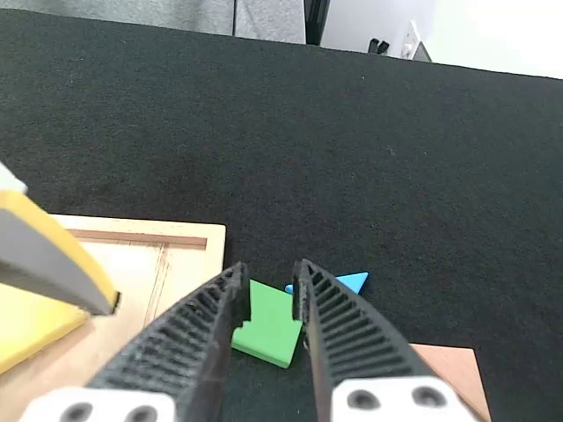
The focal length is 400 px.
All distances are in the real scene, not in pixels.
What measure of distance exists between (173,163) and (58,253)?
148 mm

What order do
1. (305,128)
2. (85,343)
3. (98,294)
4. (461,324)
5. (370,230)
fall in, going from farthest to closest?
1. (305,128)
2. (370,230)
3. (461,324)
4. (85,343)
5. (98,294)

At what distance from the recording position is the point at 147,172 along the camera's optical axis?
0.897 feet

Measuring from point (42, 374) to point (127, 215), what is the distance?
0.098 metres

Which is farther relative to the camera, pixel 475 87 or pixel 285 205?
pixel 475 87

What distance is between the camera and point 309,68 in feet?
1.257

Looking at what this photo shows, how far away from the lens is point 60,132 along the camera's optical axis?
0.292 meters

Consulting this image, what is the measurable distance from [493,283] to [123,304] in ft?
0.698

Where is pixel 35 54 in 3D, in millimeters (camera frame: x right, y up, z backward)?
(-214, 135, -355)

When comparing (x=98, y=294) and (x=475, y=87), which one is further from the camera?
(x=475, y=87)

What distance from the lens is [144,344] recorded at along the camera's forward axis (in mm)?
93

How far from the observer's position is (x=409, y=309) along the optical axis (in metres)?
0.226

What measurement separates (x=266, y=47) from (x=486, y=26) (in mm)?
495

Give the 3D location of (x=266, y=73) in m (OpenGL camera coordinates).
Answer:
(-0.009, 0.124, -0.371)

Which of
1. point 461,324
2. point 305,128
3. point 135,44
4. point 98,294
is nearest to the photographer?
point 98,294

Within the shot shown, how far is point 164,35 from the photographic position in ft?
1.307

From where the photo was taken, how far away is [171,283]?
0.708ft

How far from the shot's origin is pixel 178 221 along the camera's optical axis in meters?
0.248

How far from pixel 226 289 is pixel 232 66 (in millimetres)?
302

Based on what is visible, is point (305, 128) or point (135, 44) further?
point (135, 44)

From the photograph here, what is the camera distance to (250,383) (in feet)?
0.626

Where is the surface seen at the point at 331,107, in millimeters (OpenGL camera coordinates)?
(47, 85, -345)

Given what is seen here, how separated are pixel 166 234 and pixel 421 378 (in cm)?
17.9
